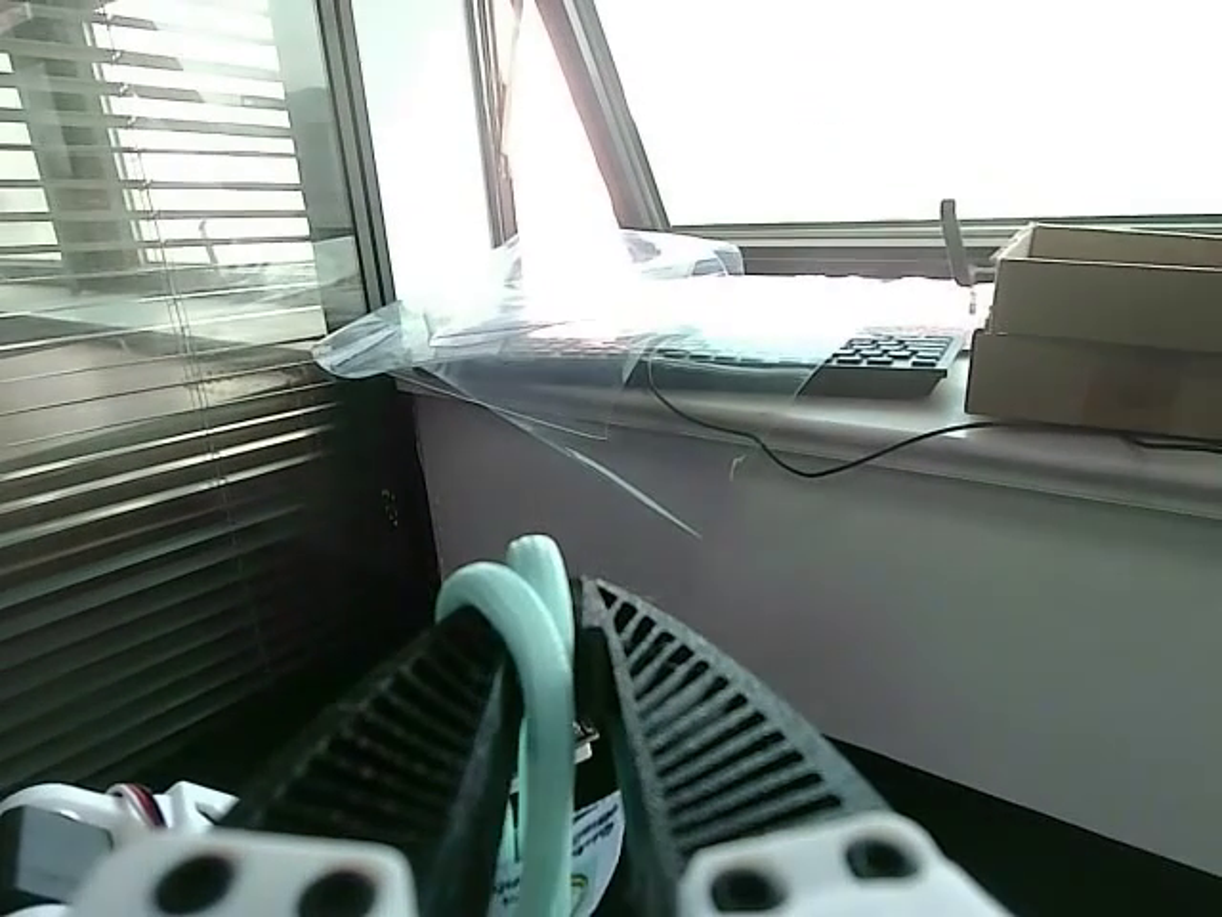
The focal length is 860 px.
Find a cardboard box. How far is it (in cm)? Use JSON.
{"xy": [1138, 390], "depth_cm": 47.2}
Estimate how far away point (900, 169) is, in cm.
102.4
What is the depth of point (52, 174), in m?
0.677
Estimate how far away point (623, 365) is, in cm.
67.8
